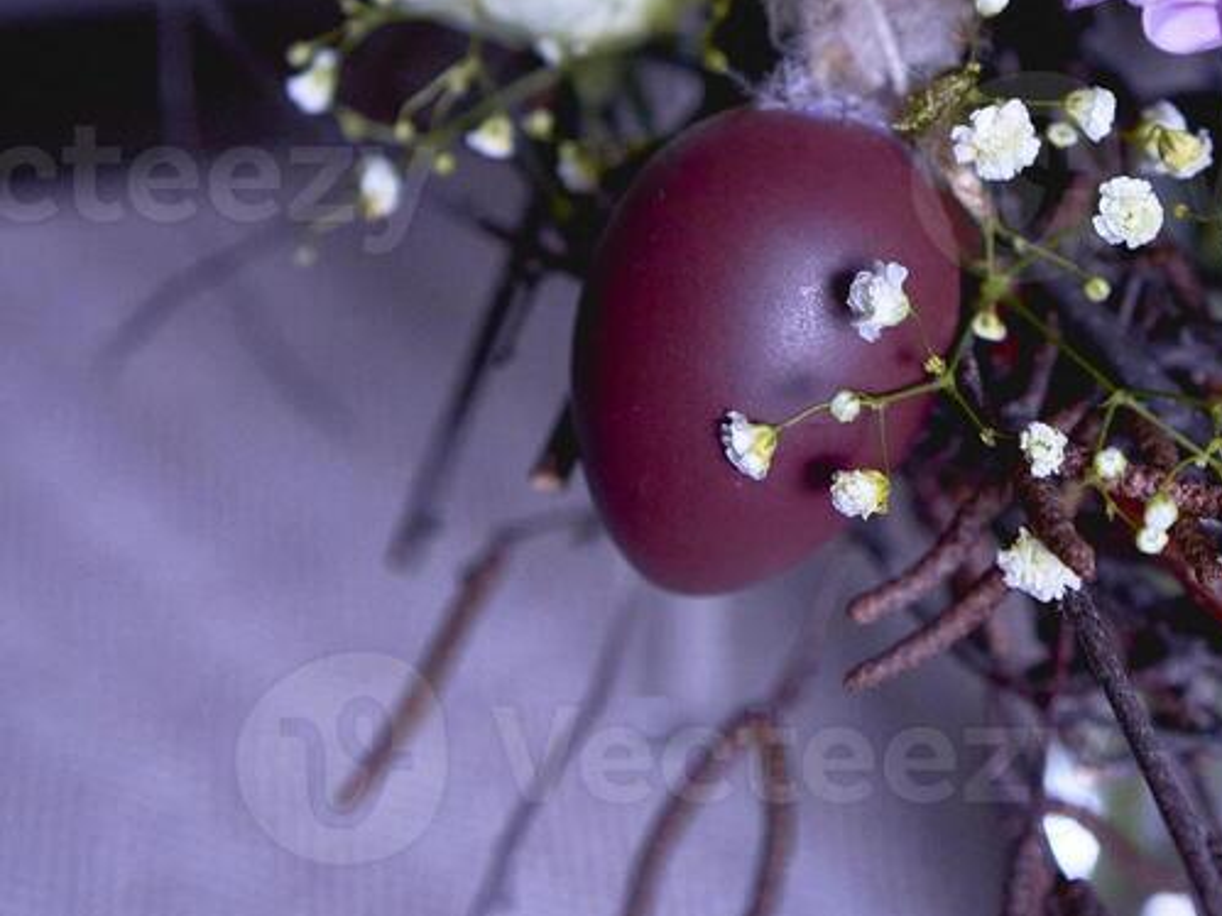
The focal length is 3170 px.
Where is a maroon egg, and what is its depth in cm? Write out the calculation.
Location: (750, 339)
Opposite edges: (652, 579), (838, 123)
Size in pixels = sqrt((838 - 652)**2 + (579 - 123)**2) = 492 px
Real size ~ 5.7 cm
Depth = focal length * real size / size in pixels = 3170 * 5.7 / 492 = 36.7 cm
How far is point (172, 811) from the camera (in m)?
0.518
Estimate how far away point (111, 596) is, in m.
0.562
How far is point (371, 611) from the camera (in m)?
0.564
